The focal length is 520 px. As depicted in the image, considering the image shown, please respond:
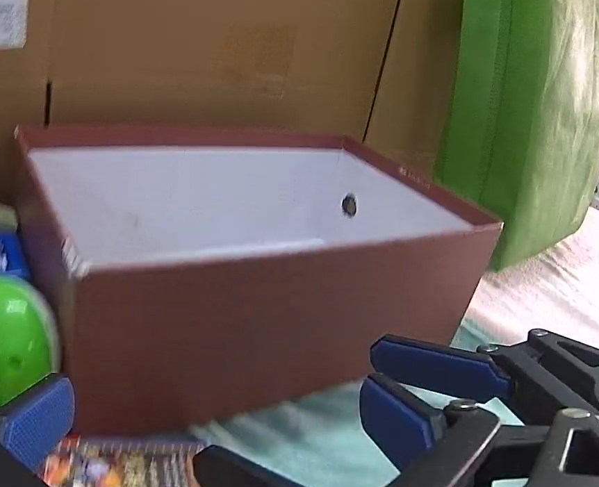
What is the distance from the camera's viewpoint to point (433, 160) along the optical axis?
0.619 m

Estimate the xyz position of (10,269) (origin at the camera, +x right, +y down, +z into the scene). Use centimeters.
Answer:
(-15.3, 1.3, 24.4)

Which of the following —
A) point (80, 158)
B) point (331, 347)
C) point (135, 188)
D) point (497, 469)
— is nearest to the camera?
point (497, 469)

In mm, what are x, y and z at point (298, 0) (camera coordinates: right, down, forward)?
(5, -203, 399)

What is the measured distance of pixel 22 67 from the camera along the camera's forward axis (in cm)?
28.7

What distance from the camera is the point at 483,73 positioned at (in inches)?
18.51

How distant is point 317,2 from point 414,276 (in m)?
0.260

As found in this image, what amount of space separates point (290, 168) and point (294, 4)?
14.0cm

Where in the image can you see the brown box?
(265, 319)

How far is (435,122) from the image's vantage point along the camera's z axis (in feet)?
1.940

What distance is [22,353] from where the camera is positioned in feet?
0.601

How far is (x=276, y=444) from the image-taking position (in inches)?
10.16

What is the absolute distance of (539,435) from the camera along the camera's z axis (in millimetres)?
91

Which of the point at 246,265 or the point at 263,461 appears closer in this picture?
the point at 246,265

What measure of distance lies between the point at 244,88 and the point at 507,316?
306 mm

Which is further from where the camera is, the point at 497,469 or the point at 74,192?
the point at 74,192

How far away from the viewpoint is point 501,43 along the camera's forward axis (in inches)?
17.81

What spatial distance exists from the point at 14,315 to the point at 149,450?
85 millimetres
